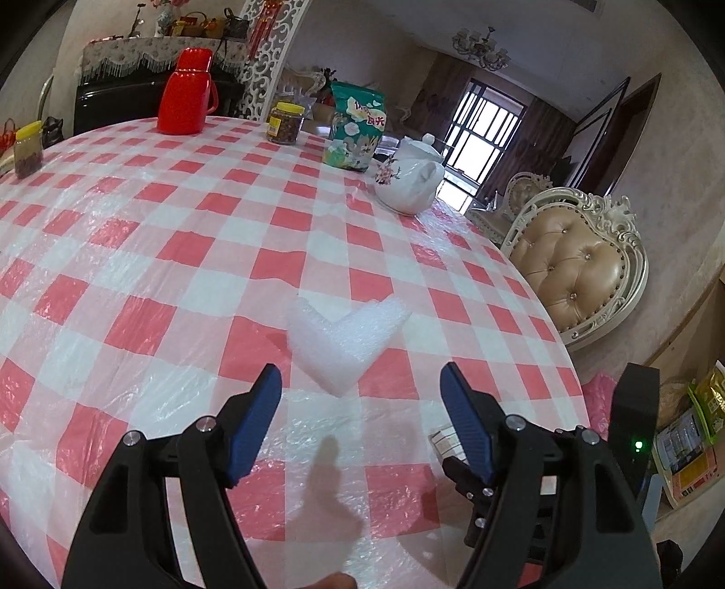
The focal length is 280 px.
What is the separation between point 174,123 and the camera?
464mm

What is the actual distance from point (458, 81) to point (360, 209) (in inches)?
221.51

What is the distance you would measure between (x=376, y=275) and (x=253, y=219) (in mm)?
180

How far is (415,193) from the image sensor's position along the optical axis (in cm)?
47.9

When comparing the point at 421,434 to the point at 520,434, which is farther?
the point at 421,434

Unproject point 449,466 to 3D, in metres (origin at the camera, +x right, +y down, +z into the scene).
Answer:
(0.063, 0.120, 0.165)

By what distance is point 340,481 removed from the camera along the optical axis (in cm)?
15.8

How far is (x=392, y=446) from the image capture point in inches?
7.50

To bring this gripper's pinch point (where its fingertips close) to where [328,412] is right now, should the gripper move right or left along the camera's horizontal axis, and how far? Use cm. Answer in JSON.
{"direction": "left", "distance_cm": 2.4}

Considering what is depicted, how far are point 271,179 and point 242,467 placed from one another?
1.586ft

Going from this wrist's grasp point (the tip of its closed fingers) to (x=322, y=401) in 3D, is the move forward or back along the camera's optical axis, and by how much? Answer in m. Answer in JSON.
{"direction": "forward", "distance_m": 0.070}

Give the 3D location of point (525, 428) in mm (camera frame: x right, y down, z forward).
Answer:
(53, 42, 72)

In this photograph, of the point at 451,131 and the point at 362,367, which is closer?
the point at 362,367

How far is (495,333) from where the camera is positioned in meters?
0.354

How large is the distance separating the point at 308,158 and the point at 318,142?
21.7 cm

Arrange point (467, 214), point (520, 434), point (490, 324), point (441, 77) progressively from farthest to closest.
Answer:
1. point (441, 77)
2. point (467, 214)
3. point (490, 324)
4. point (520, 434)

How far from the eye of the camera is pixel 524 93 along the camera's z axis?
10.953 feet

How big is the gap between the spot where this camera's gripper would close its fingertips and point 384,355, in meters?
0.130

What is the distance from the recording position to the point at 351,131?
21.89 inches

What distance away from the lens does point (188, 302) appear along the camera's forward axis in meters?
0.214

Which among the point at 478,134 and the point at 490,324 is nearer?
the point at 490,324

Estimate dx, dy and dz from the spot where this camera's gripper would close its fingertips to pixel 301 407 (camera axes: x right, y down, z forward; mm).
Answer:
(-44, 46, 59)

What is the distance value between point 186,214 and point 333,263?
0.680 feet

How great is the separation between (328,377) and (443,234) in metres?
0.435

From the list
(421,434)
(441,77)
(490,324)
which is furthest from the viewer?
(441,77)

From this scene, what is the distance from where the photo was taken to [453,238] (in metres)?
0.556

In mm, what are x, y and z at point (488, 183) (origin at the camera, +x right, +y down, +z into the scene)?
(2318, -2089, 4425)
